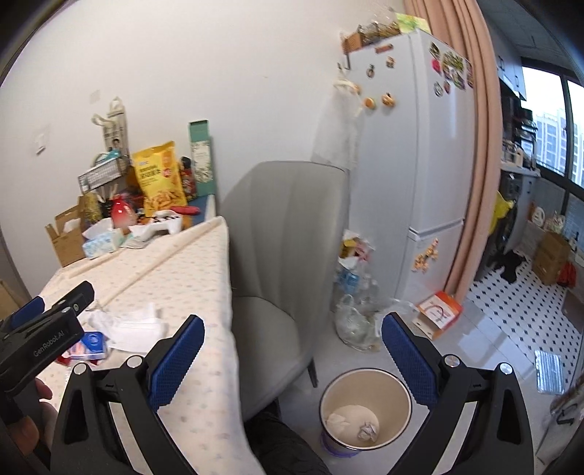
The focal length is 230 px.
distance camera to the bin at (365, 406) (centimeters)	58.9
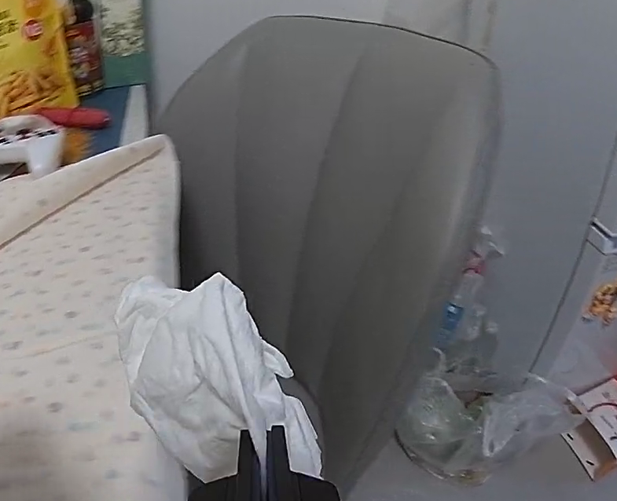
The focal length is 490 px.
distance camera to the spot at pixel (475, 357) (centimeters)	108.6
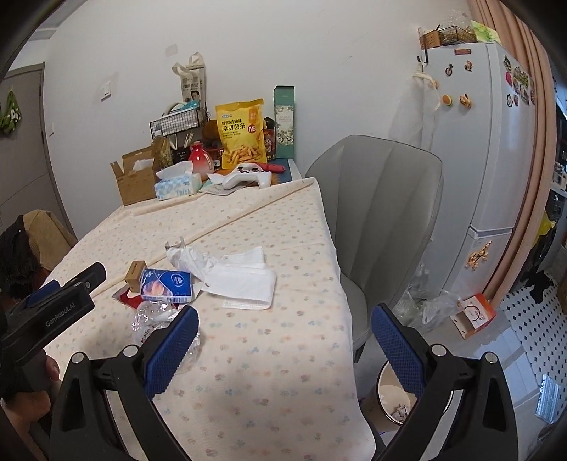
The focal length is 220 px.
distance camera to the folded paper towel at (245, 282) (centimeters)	28.6
